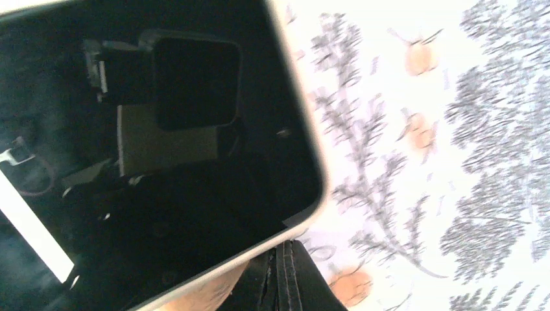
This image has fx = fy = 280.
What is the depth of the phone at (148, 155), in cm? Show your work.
Actual size ≈ 8.0 cm
Edges: (24, 155), (323, 155)
Size in the image = 323 − 24 = 299 px
Distance = focal length × actual size / size in the image = 280 × 8.0 / 299 = 7.5 cm
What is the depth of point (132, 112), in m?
0.069
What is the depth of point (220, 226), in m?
0.084
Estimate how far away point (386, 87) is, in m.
0.095
